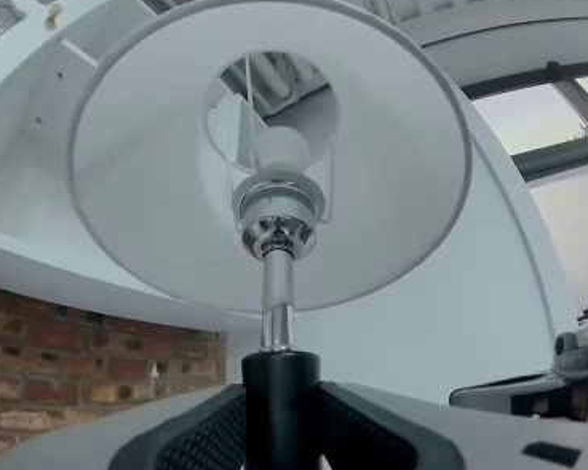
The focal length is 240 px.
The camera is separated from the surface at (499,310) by 63.8 cm.
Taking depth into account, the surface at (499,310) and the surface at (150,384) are 105.2 cm apart.
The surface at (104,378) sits 38.8 cm from the camera.
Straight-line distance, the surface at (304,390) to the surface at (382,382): 82.6 cm.
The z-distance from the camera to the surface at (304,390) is 8.9 cm.
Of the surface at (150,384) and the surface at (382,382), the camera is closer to the surface at (150,384).
